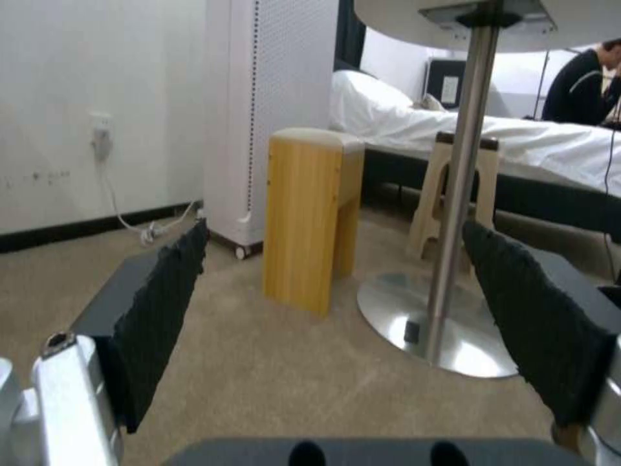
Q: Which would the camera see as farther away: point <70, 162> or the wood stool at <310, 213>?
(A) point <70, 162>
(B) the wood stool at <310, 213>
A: A
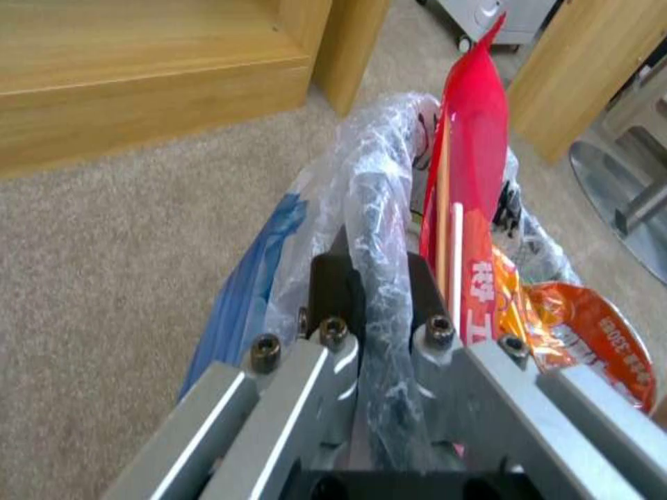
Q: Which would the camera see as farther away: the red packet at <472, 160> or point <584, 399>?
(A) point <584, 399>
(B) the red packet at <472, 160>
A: B
